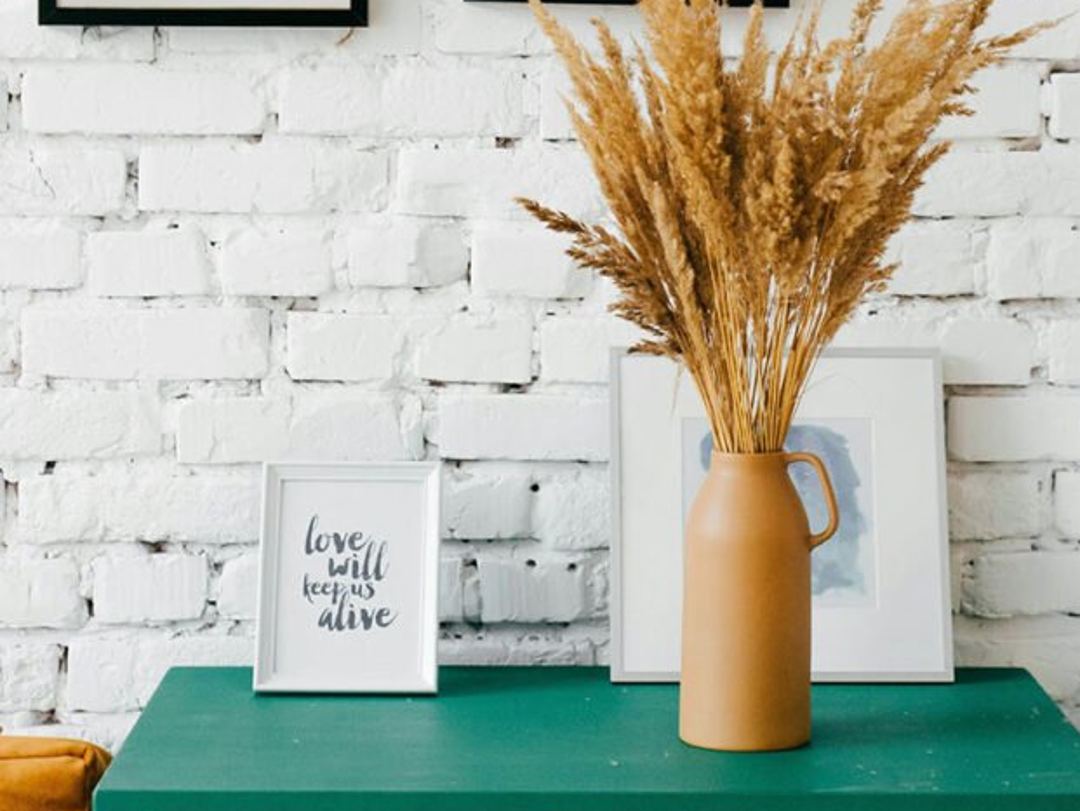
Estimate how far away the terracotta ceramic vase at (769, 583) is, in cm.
155.1
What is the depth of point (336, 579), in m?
1.733
